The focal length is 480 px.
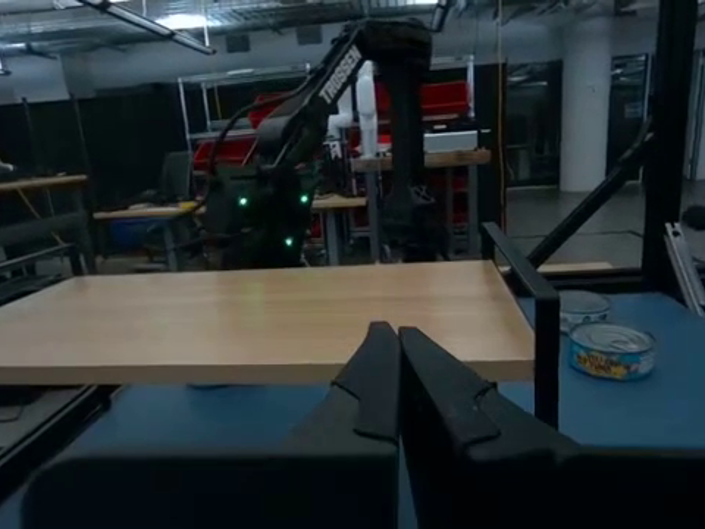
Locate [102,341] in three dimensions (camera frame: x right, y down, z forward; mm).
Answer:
(-151, 47, 289)

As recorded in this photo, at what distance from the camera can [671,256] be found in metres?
0.67

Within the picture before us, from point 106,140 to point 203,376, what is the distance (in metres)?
4.38

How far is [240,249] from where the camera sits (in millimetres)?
536

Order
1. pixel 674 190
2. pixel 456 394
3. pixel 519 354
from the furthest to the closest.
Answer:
pixel 674 190 > pixel 519 354 > pixel 456 394

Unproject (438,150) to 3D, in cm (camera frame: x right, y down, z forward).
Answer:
(46.9, -61.9, 258.6)

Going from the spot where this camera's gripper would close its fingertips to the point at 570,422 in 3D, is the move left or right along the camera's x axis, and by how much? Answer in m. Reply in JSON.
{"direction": "right", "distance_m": 0.180}

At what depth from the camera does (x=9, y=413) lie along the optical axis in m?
2.22

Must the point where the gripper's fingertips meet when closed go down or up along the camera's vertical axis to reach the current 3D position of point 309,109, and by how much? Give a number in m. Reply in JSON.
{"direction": "up", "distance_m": 0.203}

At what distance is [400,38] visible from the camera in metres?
0.65

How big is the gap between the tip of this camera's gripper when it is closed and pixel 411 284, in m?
0.24

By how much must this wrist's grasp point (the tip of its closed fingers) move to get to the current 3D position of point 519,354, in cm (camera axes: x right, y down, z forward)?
(6.7, 2.3, 11.6)

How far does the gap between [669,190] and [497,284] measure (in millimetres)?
507

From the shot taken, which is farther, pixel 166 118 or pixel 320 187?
pixel 166 118

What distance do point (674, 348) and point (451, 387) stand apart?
57.4 cm

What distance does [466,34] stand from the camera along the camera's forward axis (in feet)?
14.85

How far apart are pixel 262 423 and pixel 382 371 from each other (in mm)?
402

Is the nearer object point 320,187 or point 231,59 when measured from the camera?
point 320,187

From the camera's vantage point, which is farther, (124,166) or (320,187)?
(124,166)

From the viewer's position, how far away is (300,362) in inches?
9.40

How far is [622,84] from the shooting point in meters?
4.56

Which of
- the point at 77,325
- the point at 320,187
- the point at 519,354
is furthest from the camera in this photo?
the point at 320,187

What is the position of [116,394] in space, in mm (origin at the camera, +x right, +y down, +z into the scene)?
(-264, 146, 533)

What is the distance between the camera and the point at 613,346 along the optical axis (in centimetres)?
47.7

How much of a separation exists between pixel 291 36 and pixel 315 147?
14.476 ft

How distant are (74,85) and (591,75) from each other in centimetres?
493.0

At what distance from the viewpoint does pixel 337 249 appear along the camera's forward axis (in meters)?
3.15
